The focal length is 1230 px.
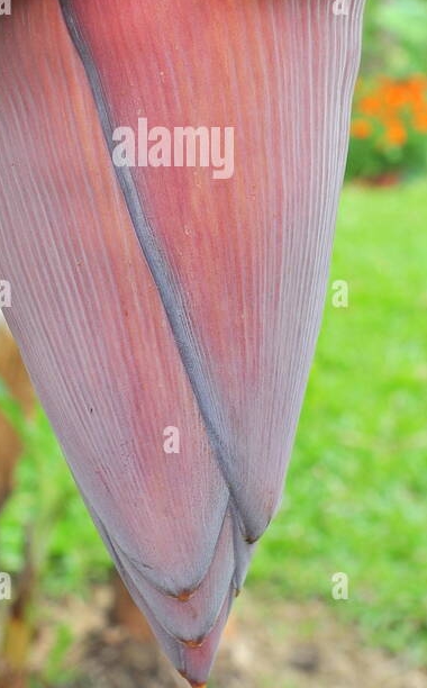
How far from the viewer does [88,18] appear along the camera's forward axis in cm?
27

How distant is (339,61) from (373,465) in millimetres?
2537

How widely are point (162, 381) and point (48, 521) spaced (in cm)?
157

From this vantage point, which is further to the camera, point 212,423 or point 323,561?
point 323,561

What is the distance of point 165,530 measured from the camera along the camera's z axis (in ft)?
0.99

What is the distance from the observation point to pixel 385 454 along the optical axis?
2.88 meters

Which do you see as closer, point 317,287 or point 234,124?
point 234,124

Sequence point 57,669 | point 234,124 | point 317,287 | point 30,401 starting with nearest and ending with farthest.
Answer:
point 234,124, point 317,287, point 30,401, point 57,669

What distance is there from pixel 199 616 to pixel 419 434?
2.70 metres

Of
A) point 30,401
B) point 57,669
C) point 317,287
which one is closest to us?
point 317,287

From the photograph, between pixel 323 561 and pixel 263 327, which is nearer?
pixel 263 327

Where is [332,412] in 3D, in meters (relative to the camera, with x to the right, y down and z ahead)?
(0.29, 0.16, 3.09)

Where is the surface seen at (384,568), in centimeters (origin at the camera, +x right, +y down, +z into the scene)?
(33, 43, 247)

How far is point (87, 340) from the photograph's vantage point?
0.29 meters

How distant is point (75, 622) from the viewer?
2.33m

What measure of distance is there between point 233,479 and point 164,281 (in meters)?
0.05

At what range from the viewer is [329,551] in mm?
2530

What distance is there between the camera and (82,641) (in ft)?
7.35

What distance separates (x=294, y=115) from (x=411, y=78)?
208 inches

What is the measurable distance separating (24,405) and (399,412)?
58.5 inches

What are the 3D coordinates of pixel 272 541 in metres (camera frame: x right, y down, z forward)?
(0.12, 0.39, 2.55)

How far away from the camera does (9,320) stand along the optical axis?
32cm

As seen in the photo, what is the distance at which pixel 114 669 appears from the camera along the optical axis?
83.6 inches
